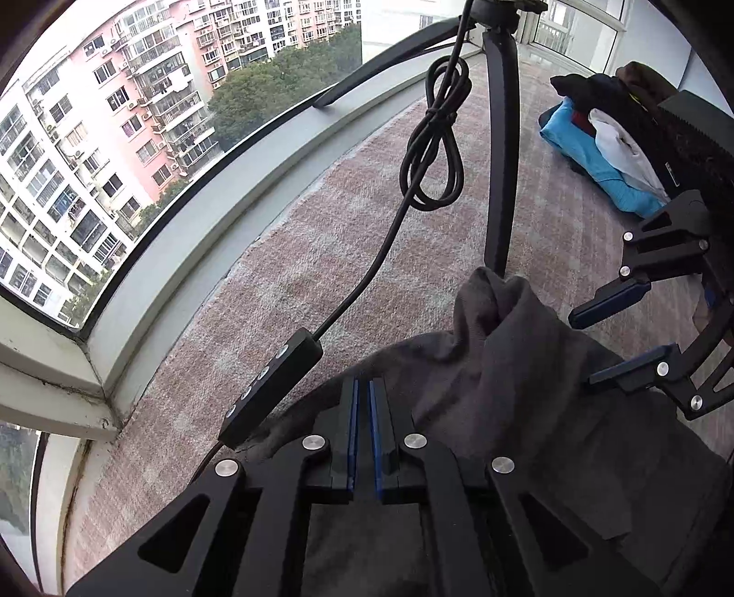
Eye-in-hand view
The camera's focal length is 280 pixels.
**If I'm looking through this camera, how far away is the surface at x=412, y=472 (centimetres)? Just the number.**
6.2

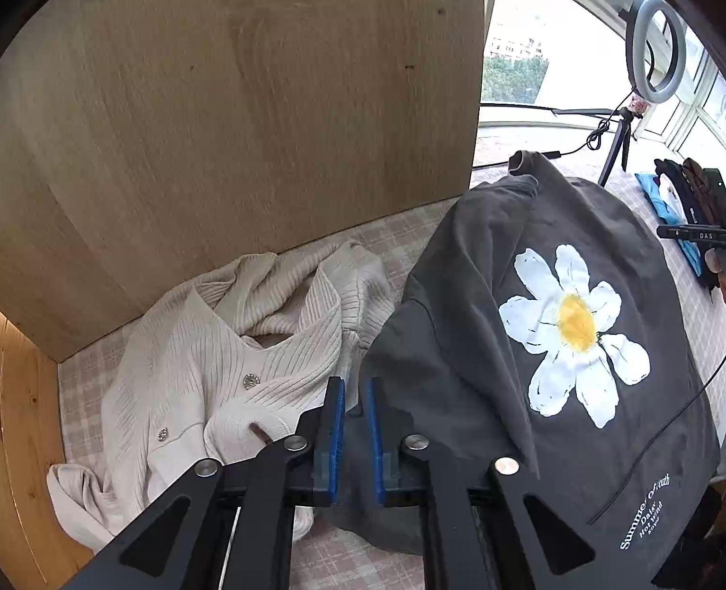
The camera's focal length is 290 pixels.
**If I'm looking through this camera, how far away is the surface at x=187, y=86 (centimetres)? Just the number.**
12.0

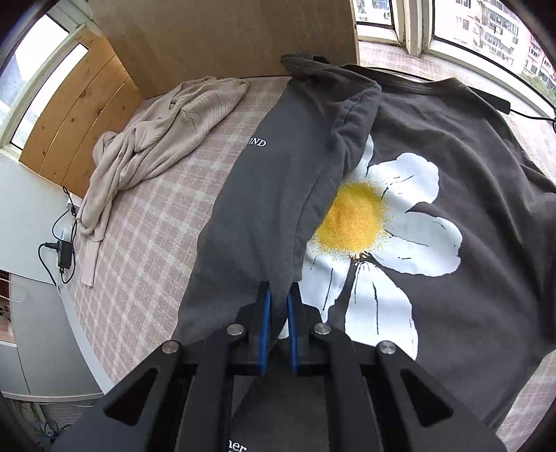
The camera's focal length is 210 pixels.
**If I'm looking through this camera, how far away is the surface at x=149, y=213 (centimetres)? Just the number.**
24.1

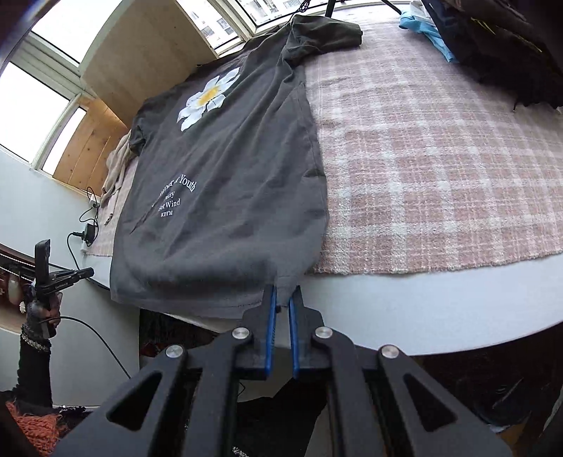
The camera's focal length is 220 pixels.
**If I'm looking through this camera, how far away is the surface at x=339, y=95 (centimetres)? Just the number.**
23.1

